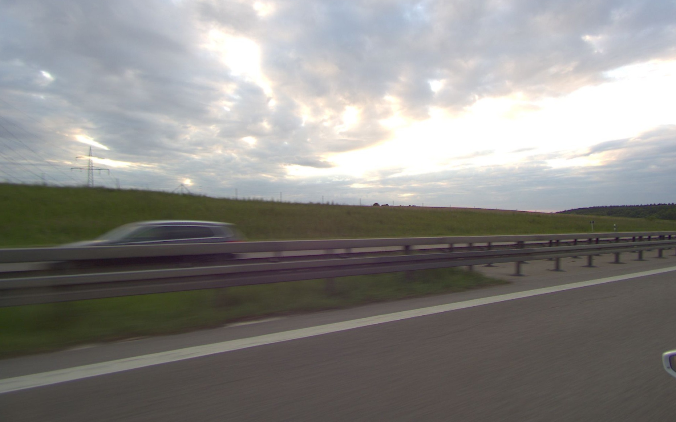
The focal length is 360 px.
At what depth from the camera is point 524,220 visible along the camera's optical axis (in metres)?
49.9

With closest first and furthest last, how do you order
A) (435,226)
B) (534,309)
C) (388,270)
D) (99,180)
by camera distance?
(534,309), (388,270), (99,180), (435,226)

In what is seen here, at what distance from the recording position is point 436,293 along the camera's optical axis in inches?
278

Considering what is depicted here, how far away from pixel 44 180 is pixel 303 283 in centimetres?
3003

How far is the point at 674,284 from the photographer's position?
8.50 metres

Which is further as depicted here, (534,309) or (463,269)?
(463,269)

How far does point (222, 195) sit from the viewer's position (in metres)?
34.2

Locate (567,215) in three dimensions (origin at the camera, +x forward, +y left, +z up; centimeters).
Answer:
(6295, -4039, -75)

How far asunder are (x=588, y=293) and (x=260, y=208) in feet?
83.9

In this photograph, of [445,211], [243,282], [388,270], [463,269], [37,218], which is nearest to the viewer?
[243,282]

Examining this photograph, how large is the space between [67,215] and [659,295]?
27.2m

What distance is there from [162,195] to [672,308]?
1199 inches

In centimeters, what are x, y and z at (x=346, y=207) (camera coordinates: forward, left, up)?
(3952, -97, 35)

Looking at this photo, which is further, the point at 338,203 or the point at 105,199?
the point at 338,203

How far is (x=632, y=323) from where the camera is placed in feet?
17.3

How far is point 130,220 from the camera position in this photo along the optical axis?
2222 centimetres

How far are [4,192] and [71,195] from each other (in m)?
3.70

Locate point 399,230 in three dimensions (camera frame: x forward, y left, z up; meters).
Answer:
(32.01, -5.46, -1.68)

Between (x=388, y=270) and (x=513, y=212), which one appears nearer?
(x=388, y=270)

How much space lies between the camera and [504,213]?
53.9m

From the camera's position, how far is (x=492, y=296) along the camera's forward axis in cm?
681

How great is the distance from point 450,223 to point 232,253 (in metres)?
36.0

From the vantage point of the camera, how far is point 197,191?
1297 inches
